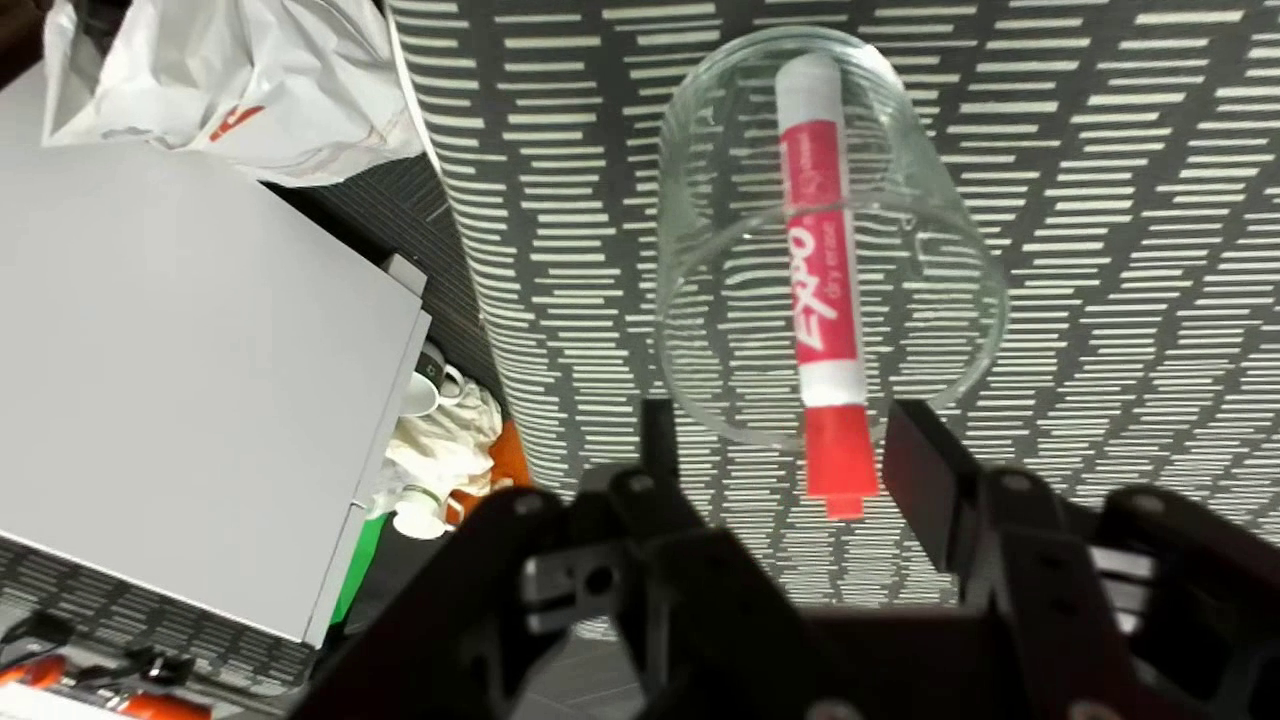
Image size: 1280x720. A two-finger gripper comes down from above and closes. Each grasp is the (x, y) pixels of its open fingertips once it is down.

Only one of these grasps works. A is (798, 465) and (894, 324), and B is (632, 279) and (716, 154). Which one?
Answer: A

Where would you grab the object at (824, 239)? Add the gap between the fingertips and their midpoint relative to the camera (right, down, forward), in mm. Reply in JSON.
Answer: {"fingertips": [[770, 447], [892, 343]], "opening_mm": 52, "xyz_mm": [52, 11, 210]}

